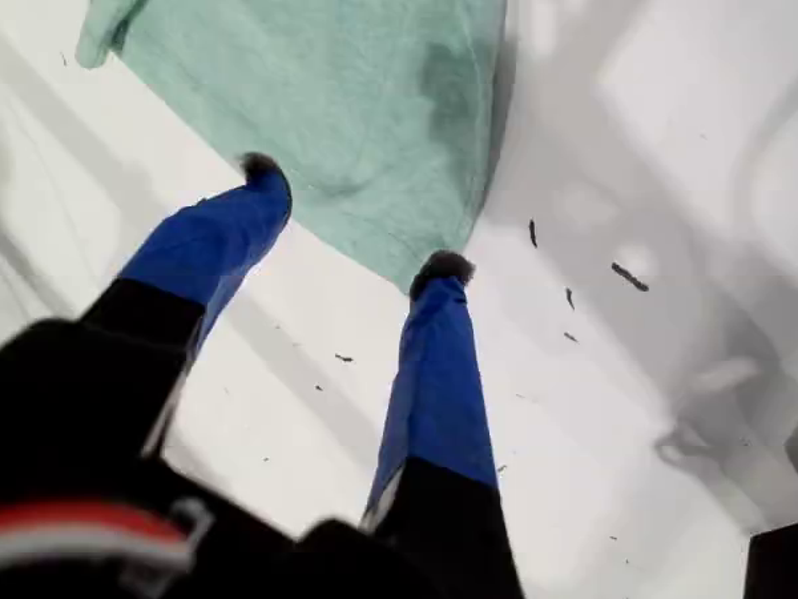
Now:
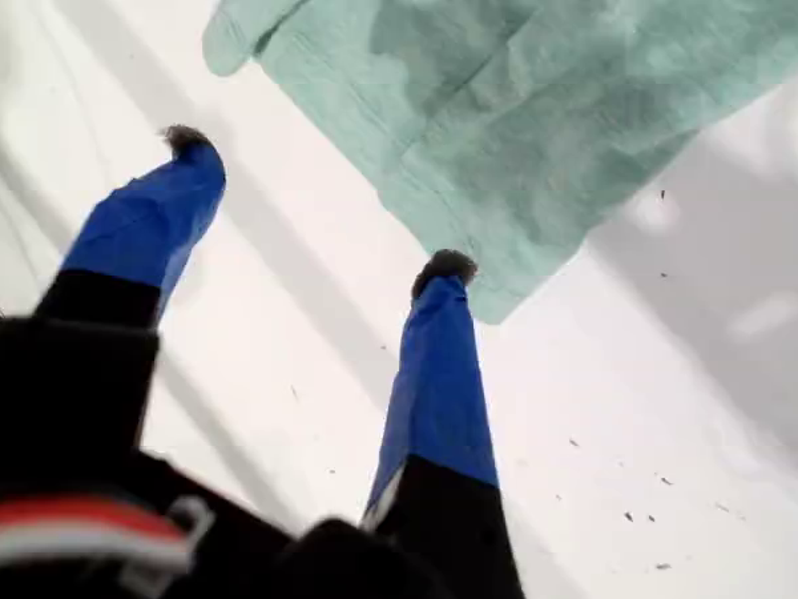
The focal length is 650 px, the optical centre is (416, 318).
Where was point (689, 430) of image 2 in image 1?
[480, 319]
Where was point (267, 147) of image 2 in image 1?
[163, 166]
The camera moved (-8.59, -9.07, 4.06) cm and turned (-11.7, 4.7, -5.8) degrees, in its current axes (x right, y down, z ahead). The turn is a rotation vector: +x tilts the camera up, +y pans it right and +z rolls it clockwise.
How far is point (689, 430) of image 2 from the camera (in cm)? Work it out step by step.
In image 1: (480, 319)
Lens distortion: small
With the camera's turn undone = (480, 319) rotated by (11.7, -4.7, 5.8) degrees = (433, 189)
Disparity in x = 433 - 689 = -256 px
Pixels from centre = 433 - 416 = 17 px
Depth = (focal length * move right - pixels from centre * move ahead) / disparity = (650 * (-8.59) - 17 * 4.06) / (-256) = (-5583.5 - 69.02) / (-256) = -5652.52 / (-256) = 22.1 cm
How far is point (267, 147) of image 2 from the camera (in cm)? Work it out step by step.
In image 1: (163, 166)
Lens distortion: small
With the camera's turn undone = (163, 166) rotated by (11.7, -4.7, 5.8) degrees = (102, -24)
Disparity in y = -24 - 147 = -171 px
Pixels from centre = -24 - 318 = -342 px
Depth = (focal length * move down - pixels from centre * move ahead) / disparity = (650 * (-9.07) - (-342) * 4.06) / (-171) = (-5895.5 - (-1388.52)) / (-171) = -4506.98 / (-171) = 26.4 cm
